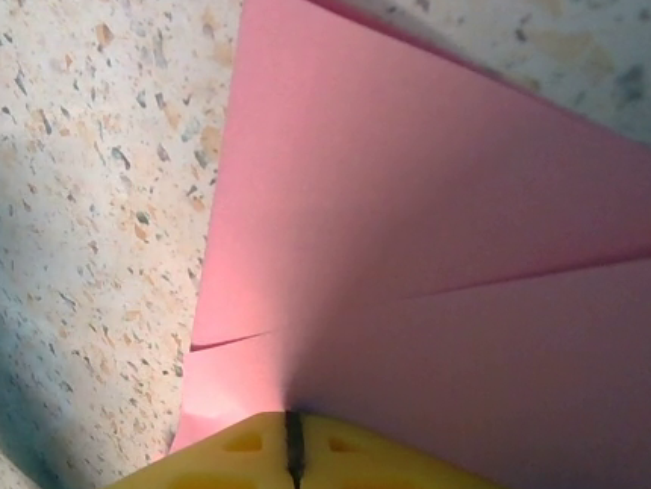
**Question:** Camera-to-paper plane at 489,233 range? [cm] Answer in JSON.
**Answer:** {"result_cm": 6.0}

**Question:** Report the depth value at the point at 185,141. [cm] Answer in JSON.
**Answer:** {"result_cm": 8.3}

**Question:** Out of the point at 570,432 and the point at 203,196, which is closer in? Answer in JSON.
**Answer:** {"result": "point at 570,432"}

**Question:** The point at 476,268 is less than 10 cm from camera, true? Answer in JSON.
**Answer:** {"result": true}

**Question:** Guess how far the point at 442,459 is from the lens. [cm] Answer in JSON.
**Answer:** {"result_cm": 7.5}

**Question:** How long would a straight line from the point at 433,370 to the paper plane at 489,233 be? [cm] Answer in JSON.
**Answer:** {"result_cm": 2.0}

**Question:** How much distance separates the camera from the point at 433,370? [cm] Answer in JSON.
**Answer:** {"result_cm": 7.2}

